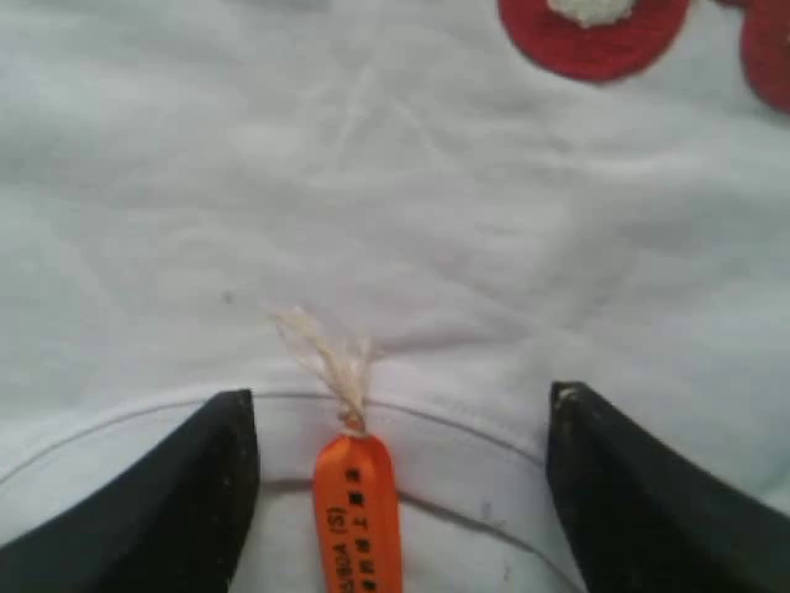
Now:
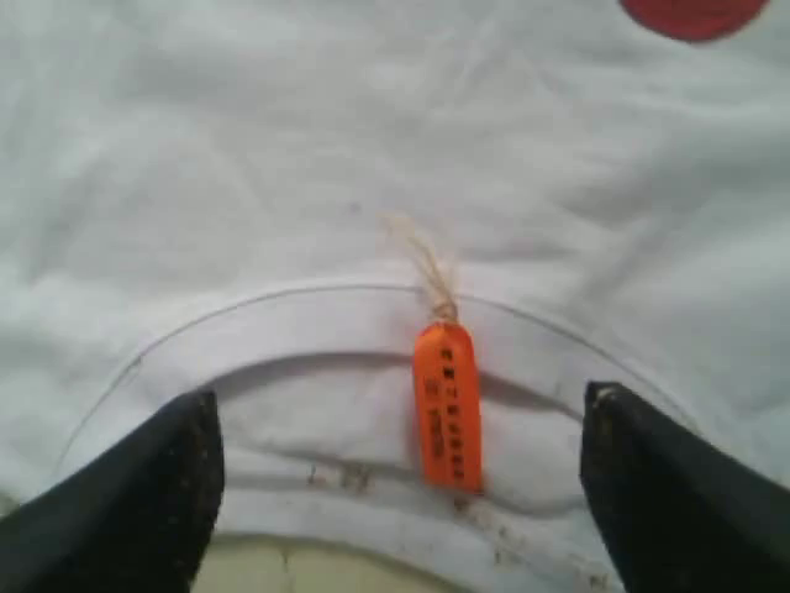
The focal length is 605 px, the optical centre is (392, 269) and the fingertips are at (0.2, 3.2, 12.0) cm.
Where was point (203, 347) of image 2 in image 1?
[54, 484]
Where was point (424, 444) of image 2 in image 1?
[329, 589]
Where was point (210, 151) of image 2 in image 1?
[54, 243]
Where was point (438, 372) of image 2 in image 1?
[343, 498]
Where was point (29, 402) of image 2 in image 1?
out of view
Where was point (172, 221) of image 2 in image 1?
[13, 331]
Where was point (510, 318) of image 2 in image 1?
[424, 424]
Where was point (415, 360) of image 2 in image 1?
[315, 484]
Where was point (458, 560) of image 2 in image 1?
out of view
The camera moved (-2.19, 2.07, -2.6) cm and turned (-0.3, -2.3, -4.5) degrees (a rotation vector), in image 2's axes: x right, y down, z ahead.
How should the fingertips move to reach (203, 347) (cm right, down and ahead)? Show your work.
Match in image 1: (54, 484)
Lens distortion: small
With the camera's turn undone = (54, 484) rotated by (0.3, 2.3, 4.5) degrees = (71, 450)
Parallax in x = 71 - 203 = -132 px
Pixels from centre = 71 - 392 = -321 px
Depth = (focal length * move right - pixels from centre * move ahead) / parallax = (605 * (-2.19) - (-321) * (-2.6)) / (-132) = (-1324.95 - 834.6) / (-132) = -2159.55 / (-132) = 16.4 cm
Right of the camera = (x - centre x) * depth / focal length = (203 - 392) * 16.4 / 605 = -5.1 cm
Down from the camera = (y - centre y) * depth / focal length = (347 - 269) * 16.4 / 605 = 2.1 cm
Offset = (right, down, depth) - fingertips = (-5.1, 2.1, 16.4) - (0.2, 3.2, 12.0) = (-5.3, -1.1, 4.4) cm
Between the fingers? no
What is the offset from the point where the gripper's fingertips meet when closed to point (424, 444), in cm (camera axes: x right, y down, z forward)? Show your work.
Match in image 1: (329, 589)
Lens distortion: small
With the camera's turn undone = (329, 589) rotated by (0.3, 2.3, 4.5) degrees = (329, 579)
Parallax in y = 579 - 444 = 135 px
Pixels from centre = 579 - 269 = 310 px
Depth = (focal length * move down - pixels from centre * move ahead) / parallax = (605 * 2.07 - 310 * (-2.6)) / 135 = (1252.35 - (-806)) / 135 = 2058.35 / 135 = 15.2 cm
Right of the camera = (x - centre x) * depth / focal length = (424 - 392) * 15.2 / 605 = 0.8 cm
Down from the camera = (y - centre y) * depth / focal length = (444 - 269) * 15.2 / 605 = 4.4 cm
Offset = (right, down, depth) - fingertips = (0.8, 4.4, 15.2) - (0.2, 3.2, 12.0) = (0.6, 1.2, 3.2) cm
Between the fingers? no
